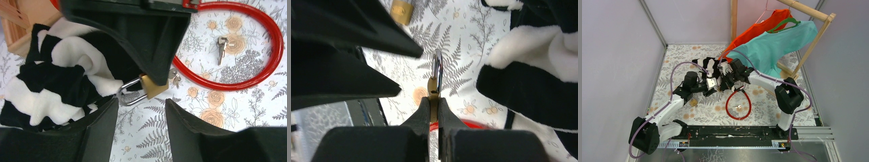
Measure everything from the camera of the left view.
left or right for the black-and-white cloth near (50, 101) left
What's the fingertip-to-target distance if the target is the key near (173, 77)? 143 millimeters
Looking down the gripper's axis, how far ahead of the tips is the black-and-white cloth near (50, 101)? 36 millimeters
